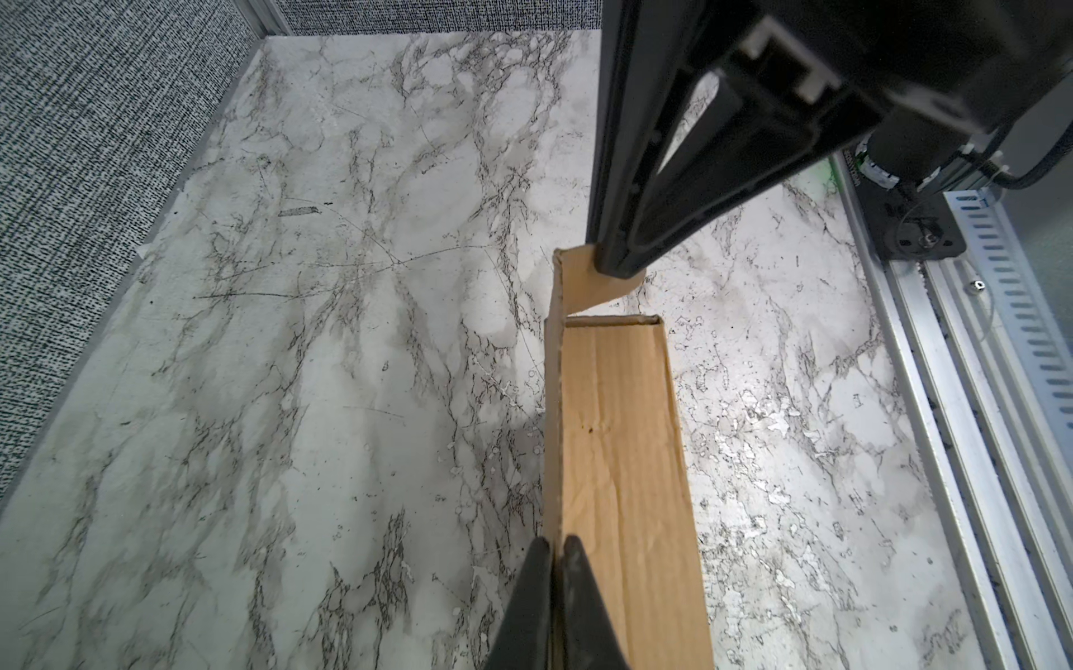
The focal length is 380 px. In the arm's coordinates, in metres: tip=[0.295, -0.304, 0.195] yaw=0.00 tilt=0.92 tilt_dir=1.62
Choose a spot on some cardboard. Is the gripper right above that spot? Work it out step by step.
Cardboard: at (616, 487)
Going straight down, the gripper lands at: (549, 553)
Error right in the picture ≈ 0.021 m
Error up in the picture ≈ 0.017 m
Picture right, in the arm's axes = (cos(yaw), sin(yaw)) = (cos(0.00), sin(0.00)) = (1.000, 0.000)
Picture up, in the arm's axes = (-sin(yaw), cos(yaw)) = (0.000, 1.000)
Move = error right × picture right + error up × picture up = 0.021 × (1.000, 0.000) + 0.017 × (0.000, 1.000) = (0.021, 0.017) m
Goal = tip + move = (0.295, -0.304) + (0.021, 0.017) = (0.316, -0.287) m
Distance to move = √(0.021² + 0.017²) = 0.027 m
Lined up (within 0.02 m)? 0.027 ≥ 0.02, so no
